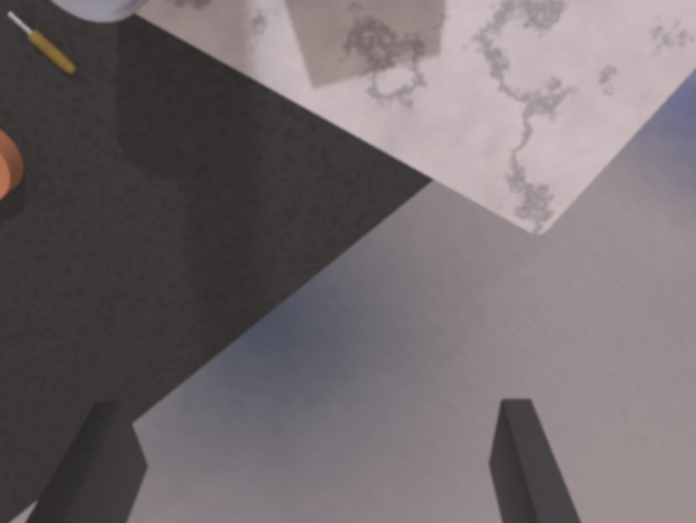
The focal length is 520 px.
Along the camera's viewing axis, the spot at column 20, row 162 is 16.3 inches out.
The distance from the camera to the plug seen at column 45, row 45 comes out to 14.0 inches.
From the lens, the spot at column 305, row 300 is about 53.2 inches away.
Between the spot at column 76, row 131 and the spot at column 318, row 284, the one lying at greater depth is the spot at column 318, row 284.
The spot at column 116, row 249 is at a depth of 18.3 inches.
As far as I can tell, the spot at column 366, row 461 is 68.5 inches from the camera.
